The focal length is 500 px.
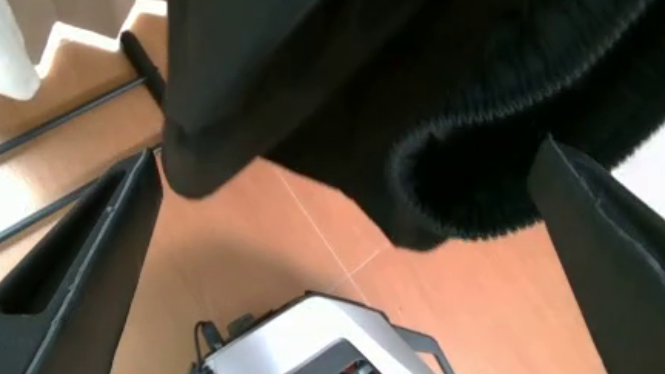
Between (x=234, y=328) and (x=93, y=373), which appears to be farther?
(x=234, y=328)

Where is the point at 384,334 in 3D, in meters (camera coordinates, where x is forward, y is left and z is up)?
(0.966, -0.098, -0.281)

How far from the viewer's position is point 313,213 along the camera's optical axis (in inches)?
51.26

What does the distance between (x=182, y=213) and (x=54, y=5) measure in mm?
529

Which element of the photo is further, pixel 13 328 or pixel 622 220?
pixel 622 220

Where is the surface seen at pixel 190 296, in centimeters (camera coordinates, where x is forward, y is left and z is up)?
(113.4, 32.3, -24.8)

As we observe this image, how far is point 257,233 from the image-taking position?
1.232 metres

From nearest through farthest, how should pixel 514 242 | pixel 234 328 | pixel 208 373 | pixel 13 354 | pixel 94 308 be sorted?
pixel 13 354 < pixel 94 308 < pixel 208 373 < pixel 234 328 < pixel 514 242

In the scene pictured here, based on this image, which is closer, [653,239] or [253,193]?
[653,239]

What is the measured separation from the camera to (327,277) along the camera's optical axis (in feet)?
4.144

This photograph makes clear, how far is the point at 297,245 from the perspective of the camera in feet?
4.133

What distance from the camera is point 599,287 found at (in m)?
0.133

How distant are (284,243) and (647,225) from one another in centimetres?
114.4

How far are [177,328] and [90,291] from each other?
1.071m

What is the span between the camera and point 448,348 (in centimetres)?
135.6

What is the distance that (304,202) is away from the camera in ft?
4.268

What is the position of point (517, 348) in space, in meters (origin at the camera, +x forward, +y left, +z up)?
(1.445, -0.524, -0.457)

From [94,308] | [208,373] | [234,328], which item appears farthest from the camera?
[234,328]

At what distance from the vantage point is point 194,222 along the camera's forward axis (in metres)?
1.181

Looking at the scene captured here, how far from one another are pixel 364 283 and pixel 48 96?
34.41 inches

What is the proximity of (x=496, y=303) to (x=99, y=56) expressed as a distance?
1.244 metres

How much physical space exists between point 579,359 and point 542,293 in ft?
0.718

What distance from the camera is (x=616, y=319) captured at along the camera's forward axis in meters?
0.126
